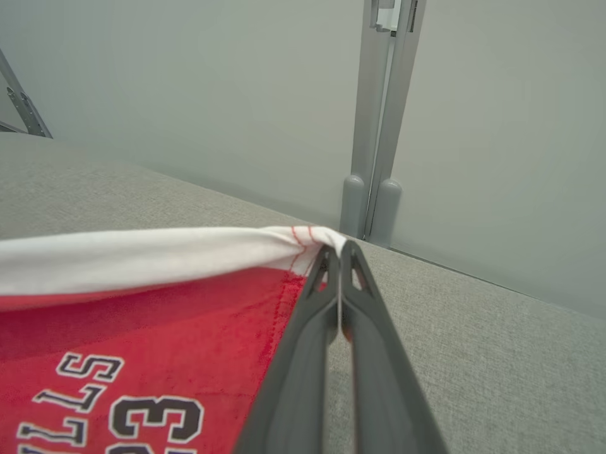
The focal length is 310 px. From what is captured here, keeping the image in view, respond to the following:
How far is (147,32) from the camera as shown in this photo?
1.818 feet

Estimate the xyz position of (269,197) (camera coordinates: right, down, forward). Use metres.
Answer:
(-0.069, -0.064, 0.677)

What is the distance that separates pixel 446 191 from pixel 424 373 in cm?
38.0

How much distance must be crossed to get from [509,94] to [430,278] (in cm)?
29.2

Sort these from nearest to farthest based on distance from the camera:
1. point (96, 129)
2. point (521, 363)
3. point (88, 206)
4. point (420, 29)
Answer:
point (521, 363) → point (88, 206) → point (420, 29) → point (96, 129)

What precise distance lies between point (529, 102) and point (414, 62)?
155 mm

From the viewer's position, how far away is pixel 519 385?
0.573 ft

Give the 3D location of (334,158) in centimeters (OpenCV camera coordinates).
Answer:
(5.7, -12.1, 54.8)

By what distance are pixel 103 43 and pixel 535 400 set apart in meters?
0.824

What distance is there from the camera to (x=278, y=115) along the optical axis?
0.543 metres

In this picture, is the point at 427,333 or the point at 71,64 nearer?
the point at 427,333

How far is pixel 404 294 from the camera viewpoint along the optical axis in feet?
0.757

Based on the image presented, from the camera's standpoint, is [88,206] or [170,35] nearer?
[88,206]

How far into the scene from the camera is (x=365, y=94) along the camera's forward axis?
0.456 m

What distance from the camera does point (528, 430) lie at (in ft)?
0.510

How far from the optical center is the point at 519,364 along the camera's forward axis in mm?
186

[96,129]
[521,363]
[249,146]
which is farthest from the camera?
[96,129]

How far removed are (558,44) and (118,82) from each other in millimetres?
761

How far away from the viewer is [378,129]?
483mm

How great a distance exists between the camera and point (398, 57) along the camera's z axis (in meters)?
0.407

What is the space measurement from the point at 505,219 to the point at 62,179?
59.0 centimetres

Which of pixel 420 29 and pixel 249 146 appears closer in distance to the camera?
pixel 420 29

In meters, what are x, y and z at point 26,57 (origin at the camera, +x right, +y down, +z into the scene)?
(-0.656, -0.402, 0.755)
